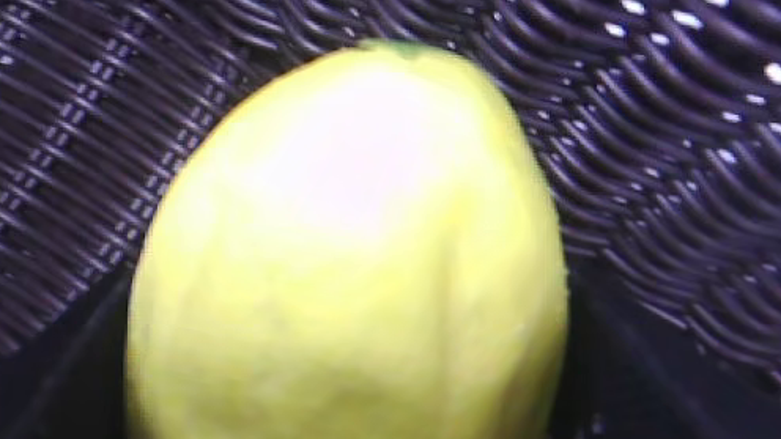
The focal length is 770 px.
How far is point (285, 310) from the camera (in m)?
0.09
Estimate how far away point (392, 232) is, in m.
0.09
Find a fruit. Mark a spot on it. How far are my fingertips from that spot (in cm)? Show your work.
Where the fingertips would meet: at (350, 331), depth ≈ 12.1 cm
Fruit: at (345, 343), depth ≈ 8.5 cm
Ahead = object depth - fingertip depth = 8.5 - 12.1 = -3.6 cm
Right of the fingertips ≈ 0.0 cm
Down from the fingertips ≈ -0.6 cm
Total distance = √(ahead² + right² + down²) = √((-3.6)² + 0.0² + (-0.6)²) = 3.6 cm
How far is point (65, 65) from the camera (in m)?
0.20
